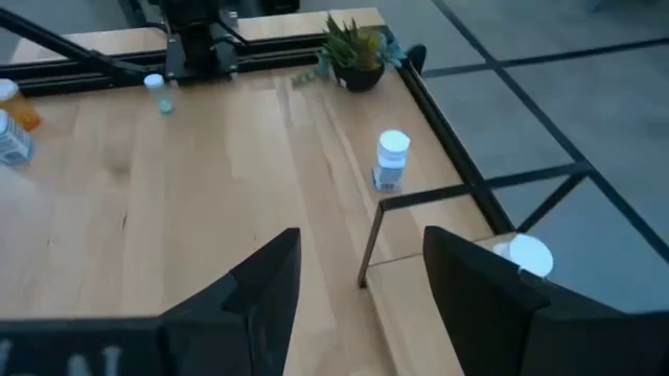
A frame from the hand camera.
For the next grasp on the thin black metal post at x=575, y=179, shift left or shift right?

right

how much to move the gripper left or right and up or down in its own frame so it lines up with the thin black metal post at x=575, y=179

220 millimetres to the right, 50 millimetres down

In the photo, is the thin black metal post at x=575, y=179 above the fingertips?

yes

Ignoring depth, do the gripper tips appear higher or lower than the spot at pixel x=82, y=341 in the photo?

higher

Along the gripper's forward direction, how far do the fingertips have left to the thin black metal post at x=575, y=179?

204 millimetres

